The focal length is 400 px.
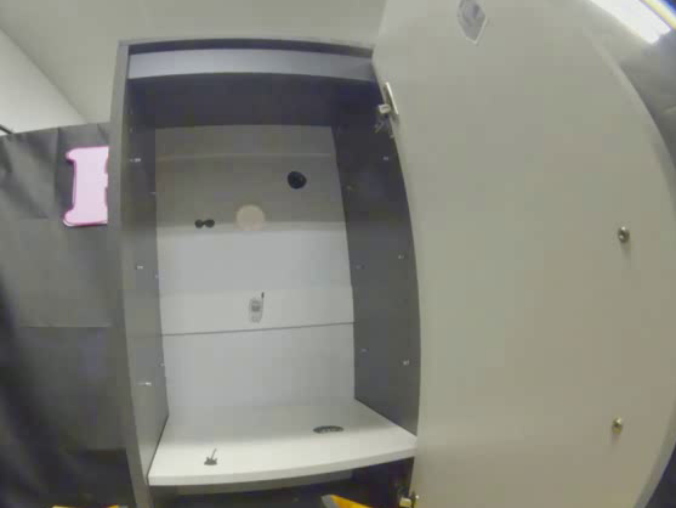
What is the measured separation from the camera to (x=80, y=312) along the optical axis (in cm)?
78.4

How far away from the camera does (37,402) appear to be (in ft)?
2.23

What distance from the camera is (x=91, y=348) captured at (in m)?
0.75

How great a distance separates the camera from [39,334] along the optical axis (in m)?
0.71

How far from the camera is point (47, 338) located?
28.30 inches

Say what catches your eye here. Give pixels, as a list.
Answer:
- grey cabinet (256,287)

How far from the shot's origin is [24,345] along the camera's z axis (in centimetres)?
69.6

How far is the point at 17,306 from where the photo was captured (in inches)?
28.78

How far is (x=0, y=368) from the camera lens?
0.66m
